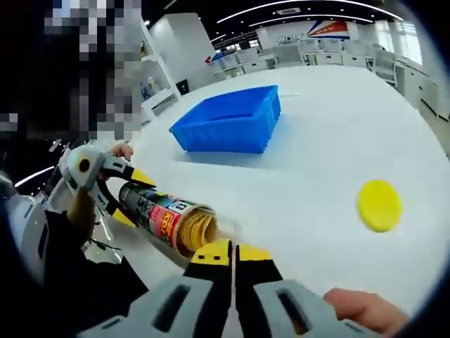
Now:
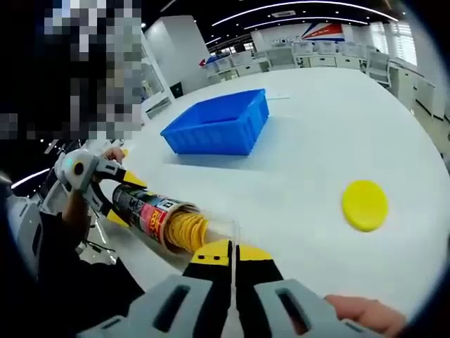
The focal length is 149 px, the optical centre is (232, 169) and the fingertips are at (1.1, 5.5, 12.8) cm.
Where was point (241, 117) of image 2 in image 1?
[256, 113]
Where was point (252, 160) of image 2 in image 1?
[265, 158]
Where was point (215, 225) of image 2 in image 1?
[226, 225]
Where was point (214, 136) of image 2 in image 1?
[227, 133]
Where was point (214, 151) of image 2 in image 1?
[226, 149]
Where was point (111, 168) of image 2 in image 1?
[118, 166]
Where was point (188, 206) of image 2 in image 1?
[203, 208]
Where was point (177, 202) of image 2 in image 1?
[191, 204]
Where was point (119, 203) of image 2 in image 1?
[126, 202]
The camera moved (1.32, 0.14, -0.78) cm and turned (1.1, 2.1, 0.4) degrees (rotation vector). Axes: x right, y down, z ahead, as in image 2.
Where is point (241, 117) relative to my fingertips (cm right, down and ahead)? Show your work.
Same point in image 1: (256, 113)
Lens distortion: small
Without the rotation = (256, 113) rotated by (-1.1, -2.1, -0.4) degrees = (250, 116)
Disparity in x = 250 - 241 = 9 px, too small to triangulate
Estimated depth ~ 22.2 cm
Right of the camera ~ 1.4 cm
Down from the camera ~ -8.2 cm
Offset = (right, down, depth) - fingertips = (1.4, -8.2, 22.2) - (1.1, 5.5, 12.8) = (0.3, -13.7, 9.4) cm
Between the fingers? no
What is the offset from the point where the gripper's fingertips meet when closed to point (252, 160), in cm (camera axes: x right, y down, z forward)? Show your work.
Same point in image 1: (265, 158)
Lens distortion: small
Without the rotation = (265, 158) rotated by (-1.1, -2.1, -0.4) degrees = (259, 161)
Disparity in x = 259 - 252 = 7 px, too small to triangulate
Estimated depth ~ 26.0 cm
Right of the camera = (x - centre x) * depth / focal length = (252 - 232) * 26.0 / 149 = 3.5 cm
Down from the camera = (y - centre y) * depth / focal length = (160 - 169) * 26.0 / 149 = -1.6 cm
Offset = (right, down, depth) - fingertips = (3.5, -1.6, 26.0) - (1.1, 5.5, 12.8) = (2.4, -7.1, 13.2) cm
Between the fingers? no
